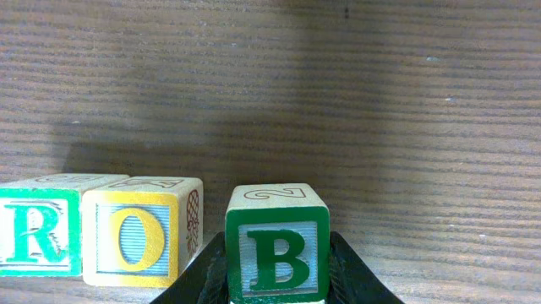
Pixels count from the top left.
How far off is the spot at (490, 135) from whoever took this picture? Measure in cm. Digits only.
11.0
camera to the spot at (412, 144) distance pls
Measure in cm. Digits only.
11.0
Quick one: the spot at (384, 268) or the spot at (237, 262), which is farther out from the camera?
spot at (384, 268)
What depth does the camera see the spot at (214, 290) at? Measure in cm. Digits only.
7.4
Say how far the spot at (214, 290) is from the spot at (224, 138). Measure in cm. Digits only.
5.6
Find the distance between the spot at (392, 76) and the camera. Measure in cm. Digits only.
10.9
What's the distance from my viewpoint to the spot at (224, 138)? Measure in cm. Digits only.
11.0
